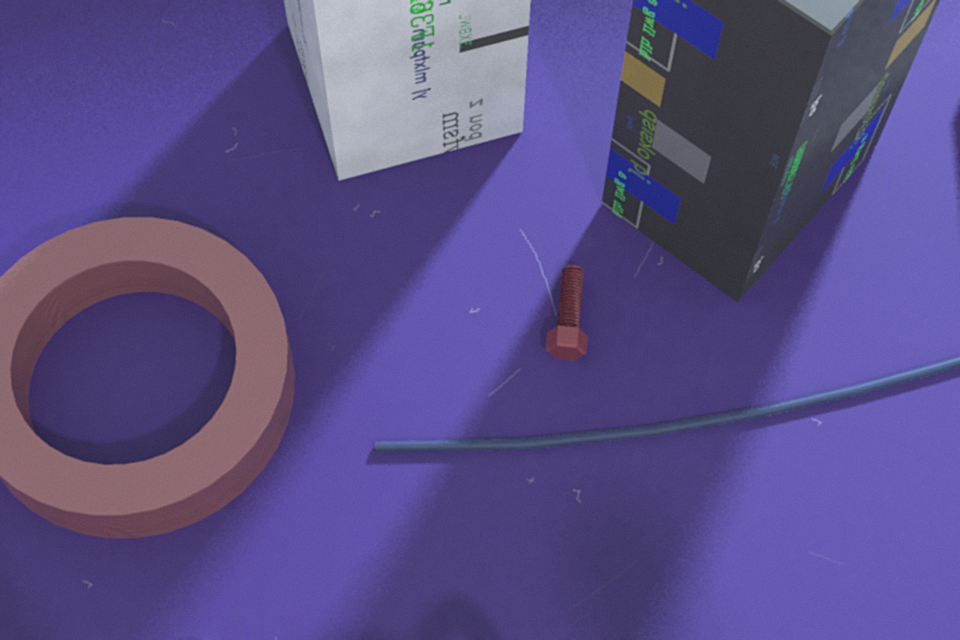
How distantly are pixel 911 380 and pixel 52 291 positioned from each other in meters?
0.302

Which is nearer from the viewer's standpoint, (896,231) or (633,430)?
(633,430)

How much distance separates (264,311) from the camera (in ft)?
1.756

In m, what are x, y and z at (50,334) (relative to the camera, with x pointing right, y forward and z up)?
(-0.153, 0.555, -0.005)

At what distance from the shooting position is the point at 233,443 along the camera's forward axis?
514 mm

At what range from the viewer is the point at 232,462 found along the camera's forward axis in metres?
0.511

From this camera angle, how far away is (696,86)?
482 millimetres

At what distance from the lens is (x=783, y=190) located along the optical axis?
1.644ft

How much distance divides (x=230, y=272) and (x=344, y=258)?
0.158ft

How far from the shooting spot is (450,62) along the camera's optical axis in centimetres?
54.0

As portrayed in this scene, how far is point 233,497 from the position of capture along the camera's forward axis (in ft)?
1.738

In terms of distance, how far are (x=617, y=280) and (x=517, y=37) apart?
96 mm

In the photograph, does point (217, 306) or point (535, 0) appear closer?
point (217, 306)

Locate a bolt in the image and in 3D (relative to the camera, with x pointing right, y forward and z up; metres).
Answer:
[567,327], at (0.031, 0.546, -0.003)

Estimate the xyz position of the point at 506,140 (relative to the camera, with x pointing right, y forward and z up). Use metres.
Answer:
(0.010, 0.595, 0.068)

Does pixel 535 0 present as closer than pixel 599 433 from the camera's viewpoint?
No

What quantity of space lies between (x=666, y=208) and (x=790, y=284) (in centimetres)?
5.7

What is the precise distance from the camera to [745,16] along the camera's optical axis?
1.442ft
